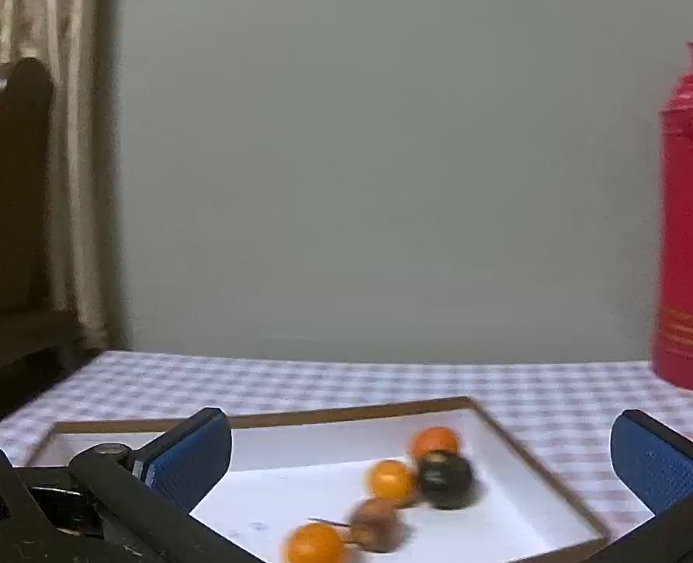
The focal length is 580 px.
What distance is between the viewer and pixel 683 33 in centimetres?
57.6

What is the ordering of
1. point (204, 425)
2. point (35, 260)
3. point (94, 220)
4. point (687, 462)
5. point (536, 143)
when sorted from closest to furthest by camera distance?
point (687, 462) < point (204, 425) < point (536, 143) < point (35, 260) < point (94, 220)

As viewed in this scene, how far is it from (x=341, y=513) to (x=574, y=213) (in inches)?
17.97

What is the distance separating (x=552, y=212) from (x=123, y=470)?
636 mm

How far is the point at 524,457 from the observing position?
0.348 m

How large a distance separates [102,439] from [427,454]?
24.3 centimetres

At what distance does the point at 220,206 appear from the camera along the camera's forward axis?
2.420ft

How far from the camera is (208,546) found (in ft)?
0.233

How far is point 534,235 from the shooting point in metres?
0.659

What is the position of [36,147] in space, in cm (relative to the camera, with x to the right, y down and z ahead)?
(-42.2, -17.5, 68.7)

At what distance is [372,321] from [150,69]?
0.456 m

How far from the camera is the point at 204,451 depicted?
4.89 inches

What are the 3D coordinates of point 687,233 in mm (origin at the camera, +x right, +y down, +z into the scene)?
(338, -48, 507)

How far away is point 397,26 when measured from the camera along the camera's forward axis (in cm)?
65.4

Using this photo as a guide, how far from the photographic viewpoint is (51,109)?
2.300ft

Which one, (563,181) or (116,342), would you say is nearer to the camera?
(563,181)

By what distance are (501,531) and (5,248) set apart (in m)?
0.645

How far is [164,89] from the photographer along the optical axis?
73.0 centimetres

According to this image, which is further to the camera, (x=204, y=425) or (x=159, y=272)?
(x=159, y=272)

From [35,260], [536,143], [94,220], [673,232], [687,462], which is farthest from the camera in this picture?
[94,220]

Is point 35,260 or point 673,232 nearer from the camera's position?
point 673,232

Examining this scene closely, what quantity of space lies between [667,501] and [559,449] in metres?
0.361

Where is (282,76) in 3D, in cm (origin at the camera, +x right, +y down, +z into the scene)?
(-8.5, -25.5, 69.4)
